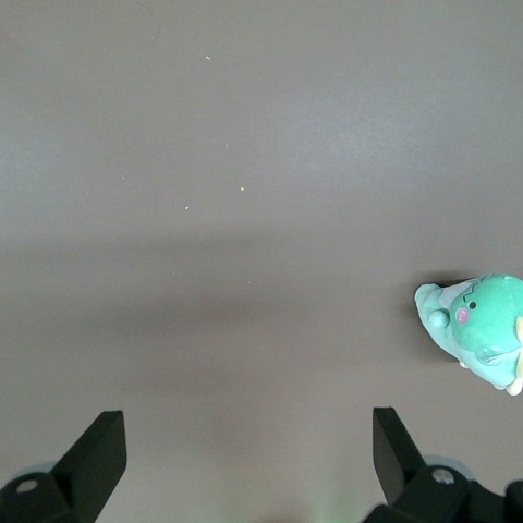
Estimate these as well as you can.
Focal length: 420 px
<question>Relative to the hand, does the green dinosaur plush at pixel column 493, row 329 fall on the left or right?</question>
<answer>right</answer>
<question>How far forward is the green dinosaur plush at pixel column 493, row 329, measured from the fingertips along where the gripper points? Round it.</question>
<answer>27 centimetres</answer>
